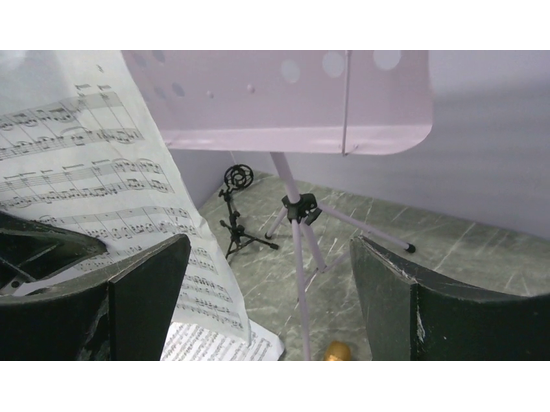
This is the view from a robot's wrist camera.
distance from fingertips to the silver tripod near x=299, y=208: 12.9 inches.
